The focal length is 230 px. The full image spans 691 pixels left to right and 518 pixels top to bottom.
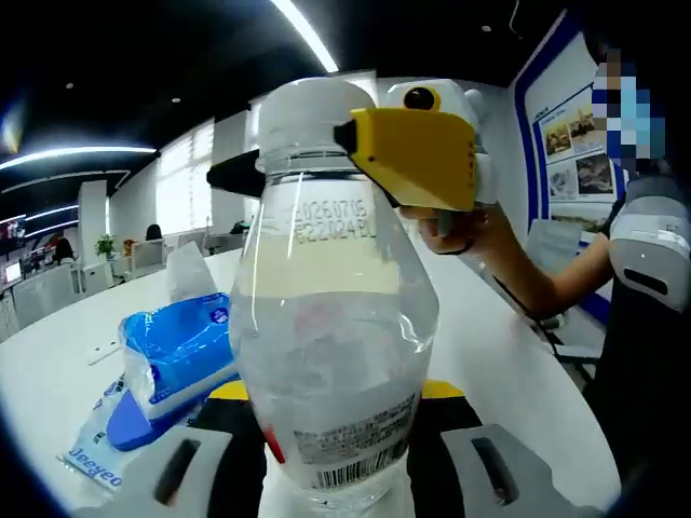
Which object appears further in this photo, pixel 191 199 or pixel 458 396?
pixel 191 199

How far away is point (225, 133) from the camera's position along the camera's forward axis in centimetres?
263.3

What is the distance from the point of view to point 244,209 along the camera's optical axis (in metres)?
2.782

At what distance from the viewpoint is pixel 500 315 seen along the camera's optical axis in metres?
0.282

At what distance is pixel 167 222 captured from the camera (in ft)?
10.807

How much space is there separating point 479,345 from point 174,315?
1.008 ft

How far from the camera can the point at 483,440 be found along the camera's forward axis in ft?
0.154

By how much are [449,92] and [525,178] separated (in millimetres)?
2642

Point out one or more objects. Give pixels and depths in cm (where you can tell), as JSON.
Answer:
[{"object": "clear plastic wrapper", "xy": [103, 453]}, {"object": "white table", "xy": [507, 356], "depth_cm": 19.0}, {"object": "blue tissue pack", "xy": [173, 356], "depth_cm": 11.9}, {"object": "clear water bottle", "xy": [335, 356]}]

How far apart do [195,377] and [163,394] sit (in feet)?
0.099

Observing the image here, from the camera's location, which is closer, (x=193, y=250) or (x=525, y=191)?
(x=193, y=250)

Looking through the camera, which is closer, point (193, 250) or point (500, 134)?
point (193, 250)

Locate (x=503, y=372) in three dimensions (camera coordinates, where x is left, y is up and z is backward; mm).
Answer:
(-159, -99, -168)

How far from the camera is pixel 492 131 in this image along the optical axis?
69.24 inches

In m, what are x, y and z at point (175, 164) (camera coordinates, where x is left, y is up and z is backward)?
(3.047, 1.960, -3.013)

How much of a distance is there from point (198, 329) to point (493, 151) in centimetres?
279.4

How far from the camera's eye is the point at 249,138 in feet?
8.424

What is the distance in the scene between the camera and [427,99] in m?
0.117
